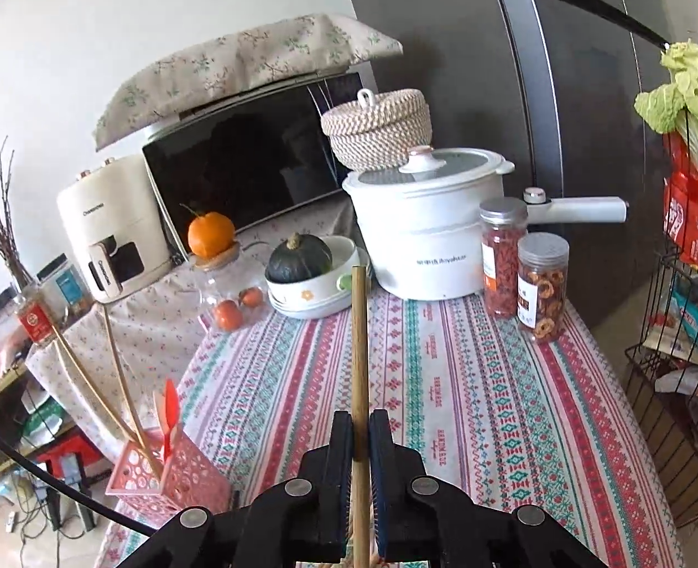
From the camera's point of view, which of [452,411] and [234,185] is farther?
[234,185]

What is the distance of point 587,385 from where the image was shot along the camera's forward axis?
27.7cm

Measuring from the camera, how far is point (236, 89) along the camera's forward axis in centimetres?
52.3

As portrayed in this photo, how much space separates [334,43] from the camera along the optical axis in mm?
534

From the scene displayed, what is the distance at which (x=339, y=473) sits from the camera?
0.254 feet

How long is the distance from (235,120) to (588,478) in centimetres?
71.5

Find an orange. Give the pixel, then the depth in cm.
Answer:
(212, 233), 51.0 cm

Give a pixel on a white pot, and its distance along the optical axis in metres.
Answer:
[426,242], 0.413 metres

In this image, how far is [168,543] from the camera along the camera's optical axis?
48 millimetres

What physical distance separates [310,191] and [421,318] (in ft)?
1.208

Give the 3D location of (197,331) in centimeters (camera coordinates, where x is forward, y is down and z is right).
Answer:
(71.2, 9.9, -34.2)

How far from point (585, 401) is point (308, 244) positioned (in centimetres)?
42.1

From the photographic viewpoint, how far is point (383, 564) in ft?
0.636

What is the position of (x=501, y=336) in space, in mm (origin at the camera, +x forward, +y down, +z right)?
(382, 60, 185)

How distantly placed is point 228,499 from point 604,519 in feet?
1.141

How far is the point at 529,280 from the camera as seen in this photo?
12.73 inches

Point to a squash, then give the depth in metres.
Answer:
(305, 270), 0.491 metres

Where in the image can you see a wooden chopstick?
[358,342]

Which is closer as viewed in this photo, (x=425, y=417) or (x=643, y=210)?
(x=425, y=417)

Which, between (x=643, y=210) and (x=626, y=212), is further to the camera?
(x=643, y=210)

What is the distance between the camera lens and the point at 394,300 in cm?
50.6

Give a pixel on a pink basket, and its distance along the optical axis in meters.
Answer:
(167, 478), 0.208 meters
